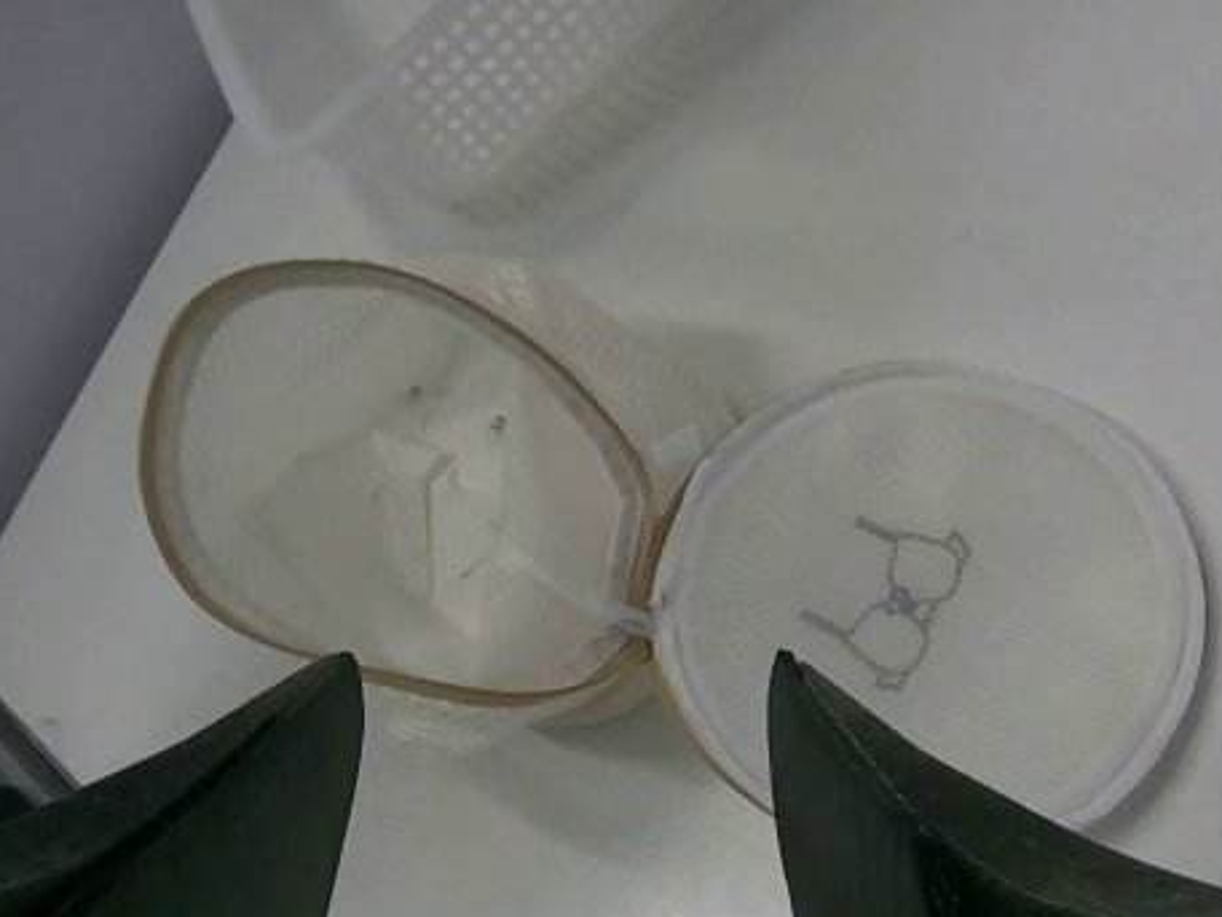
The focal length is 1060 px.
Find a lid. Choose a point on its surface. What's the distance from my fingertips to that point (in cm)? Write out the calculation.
Where the fingertips would meet: pixel (559, 683), depth: about 14.9 cm
Lid: pixel (960, 542), depth: about 33.7 cm
Ahead = object depth - fingertip depth = 33.7 - 14.9 = 18.8 cm
Right of the fingertips: about 12.2 cm
Down from the fingertips: about -2.2 cm
Total distance = sqrt(ahead^2 + right^2 + down^2) = sqrt(18.8^2 + 12.2^2 + (-2.2)^2) = 22.5 cm
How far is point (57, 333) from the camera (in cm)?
70.9
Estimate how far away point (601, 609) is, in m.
0.325
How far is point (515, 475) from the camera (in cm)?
34.0
